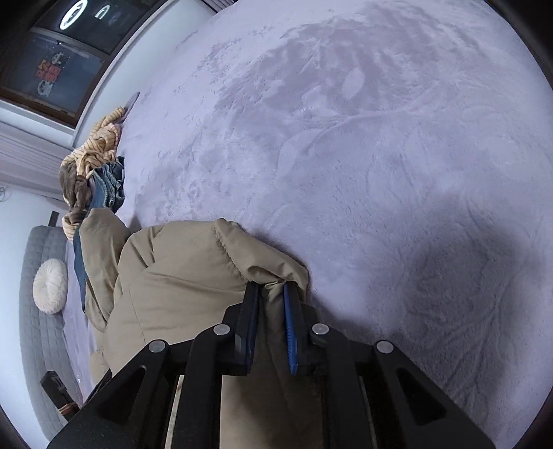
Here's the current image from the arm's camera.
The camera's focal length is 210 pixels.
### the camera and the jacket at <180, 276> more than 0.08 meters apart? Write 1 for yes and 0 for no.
1

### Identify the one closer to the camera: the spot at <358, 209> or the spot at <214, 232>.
spot at <358, 209>

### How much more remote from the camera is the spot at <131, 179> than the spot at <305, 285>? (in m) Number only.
0.221

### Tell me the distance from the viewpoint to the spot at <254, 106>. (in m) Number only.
0.144

